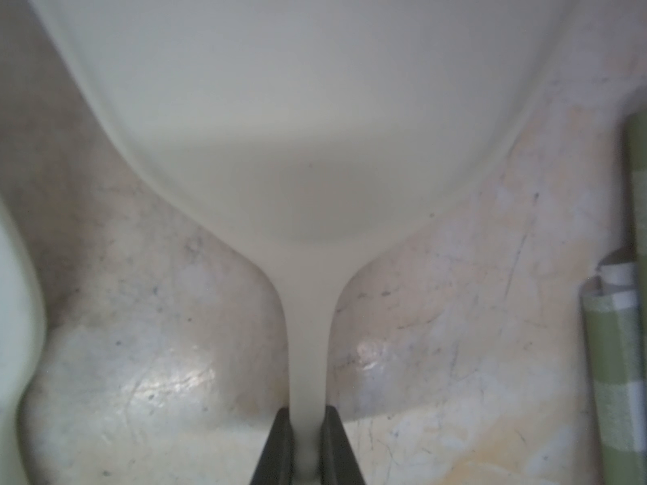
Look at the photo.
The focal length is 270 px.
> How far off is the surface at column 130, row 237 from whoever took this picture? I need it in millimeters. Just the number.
73
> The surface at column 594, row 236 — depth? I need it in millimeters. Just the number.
91
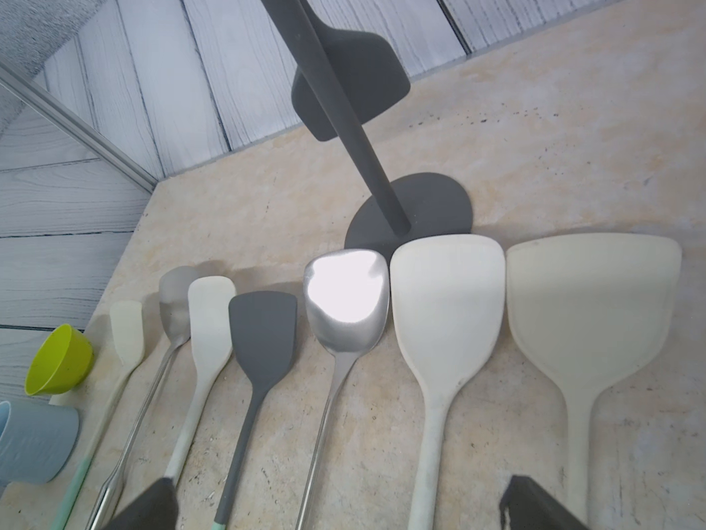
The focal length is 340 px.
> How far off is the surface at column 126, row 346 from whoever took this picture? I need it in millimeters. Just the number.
489
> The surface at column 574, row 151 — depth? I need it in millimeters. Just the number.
307
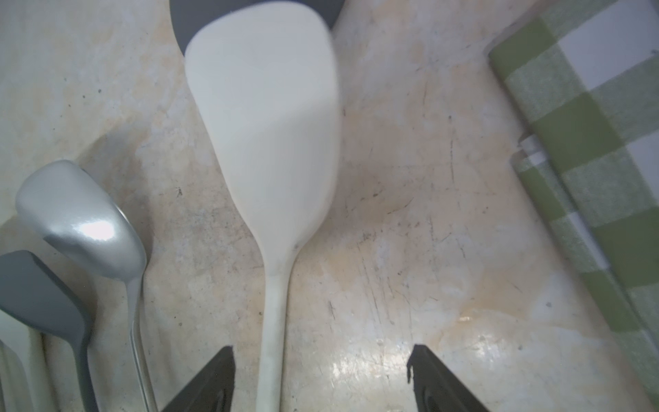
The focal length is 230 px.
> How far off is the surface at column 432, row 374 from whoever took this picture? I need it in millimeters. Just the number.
76
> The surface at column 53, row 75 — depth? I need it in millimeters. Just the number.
229
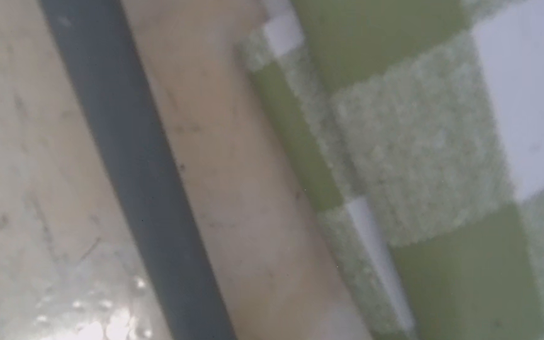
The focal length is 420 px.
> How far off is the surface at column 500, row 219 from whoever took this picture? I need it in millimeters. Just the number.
67
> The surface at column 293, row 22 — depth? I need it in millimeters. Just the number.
65
